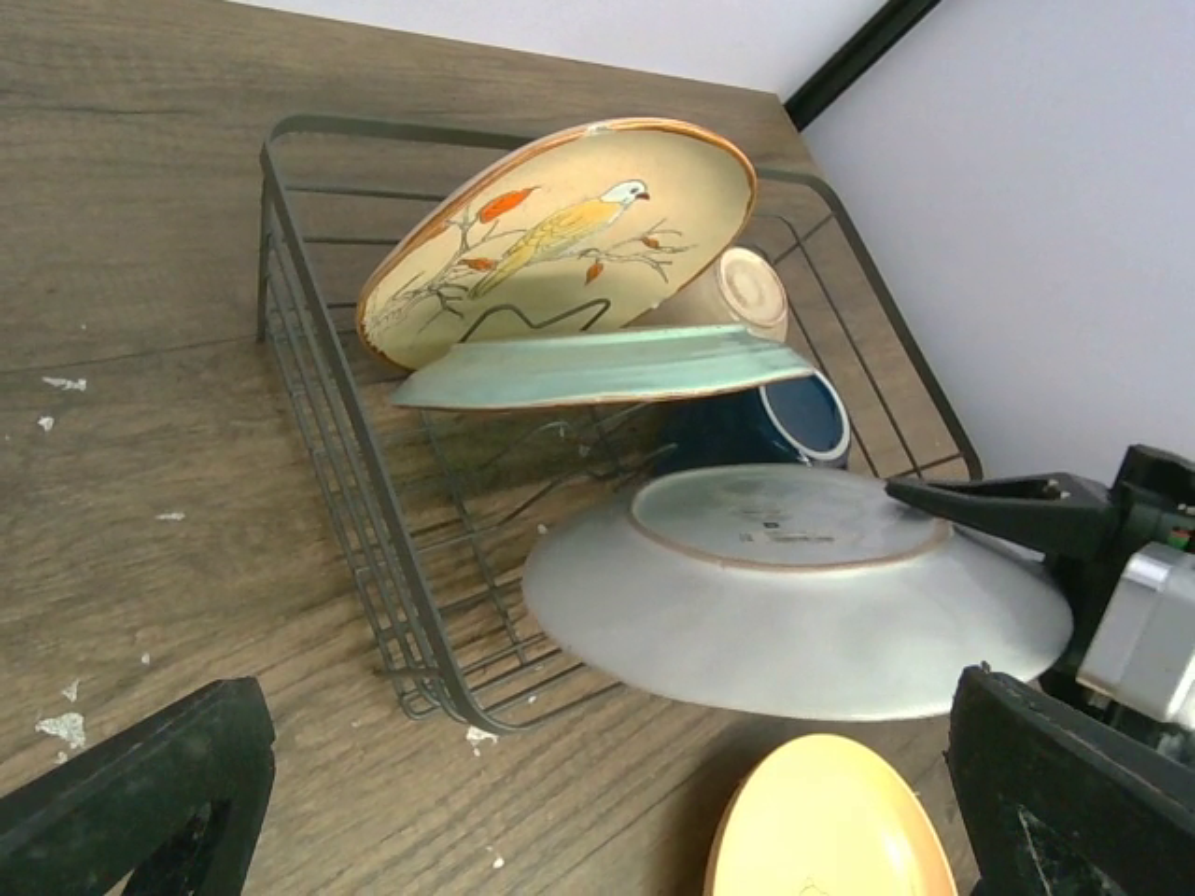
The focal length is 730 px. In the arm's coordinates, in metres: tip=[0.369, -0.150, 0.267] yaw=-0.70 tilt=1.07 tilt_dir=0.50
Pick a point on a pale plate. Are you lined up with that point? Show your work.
Pale plate: at (803, 598)
Where the gripper would land if it went straight down: (248, 819)
Gap right in the picture ≈ 0.122 m
Gap up in the picture ≈ 0.058 m
Picture right, in the arm's axes = (cos(yaw), sin(yaw)) = (cos(-0.70), sin(-0.70)) = (0.765, -0.644)
Picture up, in the arm's axes = (-sin(yaw), cos(yaw)) = (0.644, 0.765)
Move = gap right × picture right + gap up × picture up = 0.122 × (0.765, -0.644) + 0.058 × (0.644, 0.765) = (0.131, -0.034) m
Target = tip + move = (0.369, -0.150) + (0.131, -0.034) = (0.500, -0.184) m
Length of the move = √(0.131² + (-0.034)²) = 0.135 m
Lined up (within 0.02 m)? 0.135 ≥ 0.02, so no
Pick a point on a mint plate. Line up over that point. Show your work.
Mint plate: at (598, 364)
Where the gripper would land if it went straight down: (248, 819)
Gap right in the picture ≈ 0.064 m
Gap up in the picture ≈ 0.146 m
Picture right, in the arm's axes = (cos(yaw), sin(yaw)) = (cos(-0.70), sin(-0.70)) = (0.765, -0.644)
Picture up, in the arm's axes = (-sin(yaw), cos(yaw)) = (0.644, 0.765)
Move = gap right × picture right + gap up × picture up = 0.064 × (0.765, -0.644) + 0.146 × (0.644, 0.765) = (0.143, 0.070) m
Target = tip + move = (0.369, -0.150) + (0.143, 0.070) = (0.512, -0.080) m
Length of the move = √(0.143² + 0.070²) = 0.159 m
Lined up to begin with (within 0.02 m)? 0.159 ≥ 0.02, so no
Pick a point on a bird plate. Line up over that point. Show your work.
Bird plate: at (561, 243)
Where the gripper would land if it went straight down: (248, 819)
Gap right in the picture ≈ 0.069 m
Gap up in the picture ≈ 0.247 m
Picture right, in the arm's axes = (cos(yaw), sin(yaw)) = (cos(-0.70), sin(-0.70)) = (0.765, -0.644)
Picture up, in the arm's axes = (-sin(yaw), cos(yaw)) = (0.644, 0.765)
Move = gap right × picture right + gap up × picture up = 0.069 × (0.765, -0.644) + 0.247 × (0.644, 0.765) = (0.212, 0.145) m
Target = tip + move = (0.369, -0.150) + (0.212, 0.145) = (0.581, -0.005) m
Length of the move = √(0.212² + 0.145²) = 0.257 m
Lined up to begin with (within 0.02 m)? 0.257 ≥ 0.02, so no
